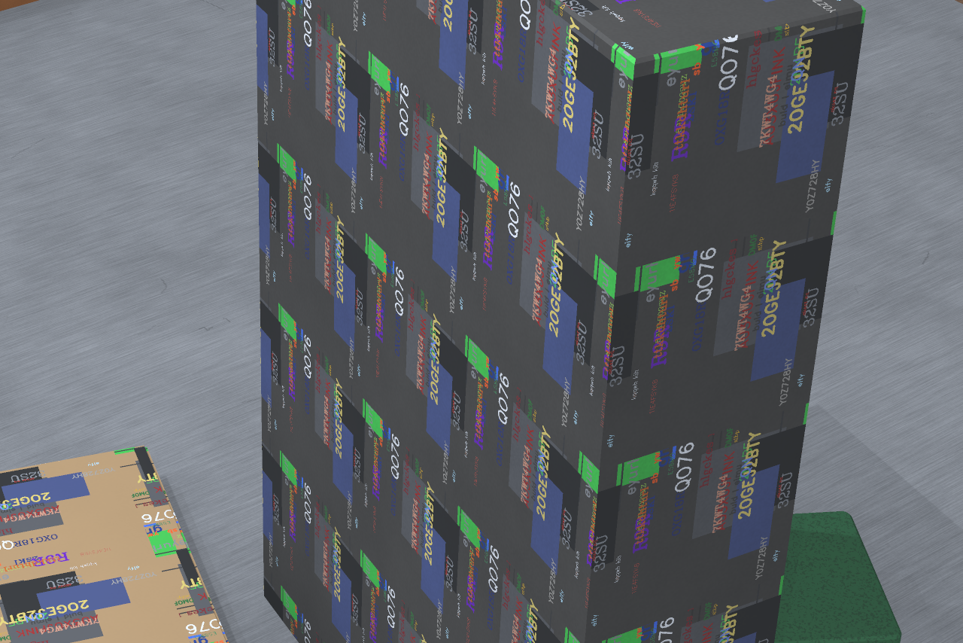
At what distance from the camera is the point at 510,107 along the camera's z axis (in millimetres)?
546

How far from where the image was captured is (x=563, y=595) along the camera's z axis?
58.6cm

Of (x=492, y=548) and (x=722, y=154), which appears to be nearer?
(x=722, y=154)

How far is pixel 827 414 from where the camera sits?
0.887 metres

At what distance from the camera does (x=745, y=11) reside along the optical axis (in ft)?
1.689

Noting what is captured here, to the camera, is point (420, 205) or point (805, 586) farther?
point (805, 586)

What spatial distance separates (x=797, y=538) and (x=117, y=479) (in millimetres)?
233

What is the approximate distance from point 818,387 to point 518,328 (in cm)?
35.2

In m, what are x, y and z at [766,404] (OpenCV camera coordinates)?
(0.069, 0.020, 0.571)

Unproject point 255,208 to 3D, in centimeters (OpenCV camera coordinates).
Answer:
(-9.6, -4.8, 99.5)

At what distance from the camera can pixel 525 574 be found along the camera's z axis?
602 mm

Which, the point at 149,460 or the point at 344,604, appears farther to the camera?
the point at 149,460

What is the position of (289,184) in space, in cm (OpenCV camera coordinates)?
(-5.5, -4.0, 67.6)

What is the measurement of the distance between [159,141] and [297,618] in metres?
0.339

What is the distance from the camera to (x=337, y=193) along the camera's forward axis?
25.49 inches

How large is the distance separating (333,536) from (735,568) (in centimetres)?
16.0

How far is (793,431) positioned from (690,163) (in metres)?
0.095

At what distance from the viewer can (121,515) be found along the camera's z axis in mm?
792

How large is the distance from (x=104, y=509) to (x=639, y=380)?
0.995 ft

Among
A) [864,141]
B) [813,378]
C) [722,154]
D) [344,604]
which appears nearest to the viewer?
[722,154]

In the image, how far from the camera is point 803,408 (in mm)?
579

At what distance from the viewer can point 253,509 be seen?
2.706 feet

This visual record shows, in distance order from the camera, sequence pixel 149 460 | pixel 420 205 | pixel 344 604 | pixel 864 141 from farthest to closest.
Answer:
pixel 864 141 > pixel 149 460 > pixel 344 604 > pixel 420 205
